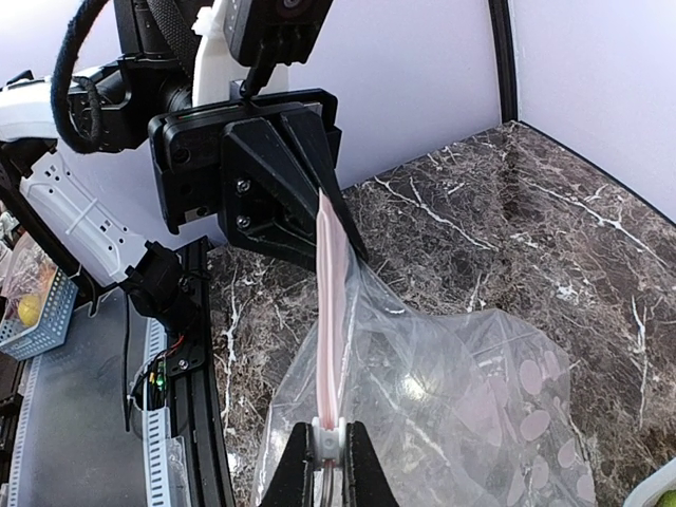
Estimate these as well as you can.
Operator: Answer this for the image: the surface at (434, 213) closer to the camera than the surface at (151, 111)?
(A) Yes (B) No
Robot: B
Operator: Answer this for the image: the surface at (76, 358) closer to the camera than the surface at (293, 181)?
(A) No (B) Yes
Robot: A
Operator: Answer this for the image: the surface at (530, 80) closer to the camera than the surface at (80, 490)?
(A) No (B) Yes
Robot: A
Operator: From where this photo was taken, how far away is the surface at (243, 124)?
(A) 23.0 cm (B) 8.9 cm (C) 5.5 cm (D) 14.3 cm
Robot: D
